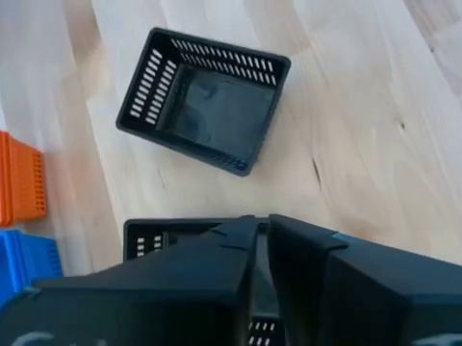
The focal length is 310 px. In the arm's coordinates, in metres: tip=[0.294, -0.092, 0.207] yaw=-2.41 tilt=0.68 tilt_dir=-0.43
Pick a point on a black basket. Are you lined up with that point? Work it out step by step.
Black basket: at (202, 97)
Spot straight below the gripper: (312, 249)
Offset right in the picture ≈ -0.109 m
Offset up in the picture ≈ 0.172 m
Picture right, in the arm's axes = (cos(yaw), sin(yaw)) = (cos(-2.41), sin(-2.41)) = (-0.744, -0.668)
Picture up, in the arm's axes = (-sin(yaw), cos(yaw)) = (0.668, -0.744)
Move = offset right × picture right + offset up × picture up = -0.109 × (-0.744, -0.668) + 0.172 × (0.668, -0.744) = (0.196, -0.055) m
Target = tip + move = (0.294, -0.092) + (0.196, -0.055) = (0.490, -0.147) m
Length of the move = √(0.196² + (-0.055)²) = 0.204 m
Lined up (within 0.02 m)? 0.204 ≥ 0.02, so no
